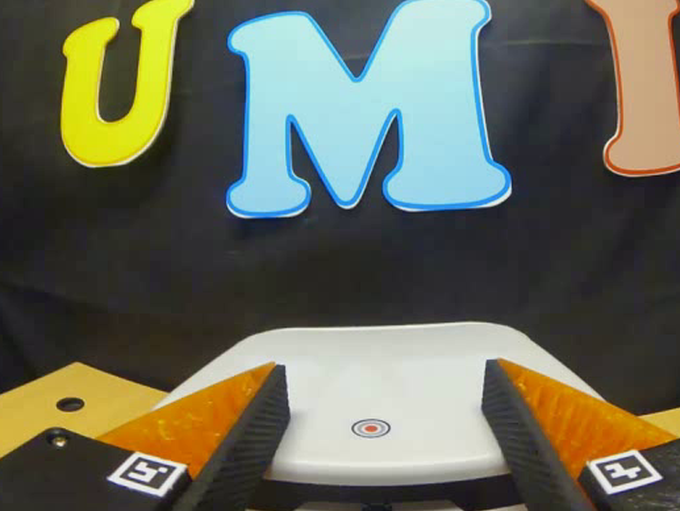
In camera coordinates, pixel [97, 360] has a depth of 28 in.
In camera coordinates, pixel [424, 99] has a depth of 17 in.
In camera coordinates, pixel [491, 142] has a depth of 17 in.
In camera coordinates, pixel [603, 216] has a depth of 17 in.
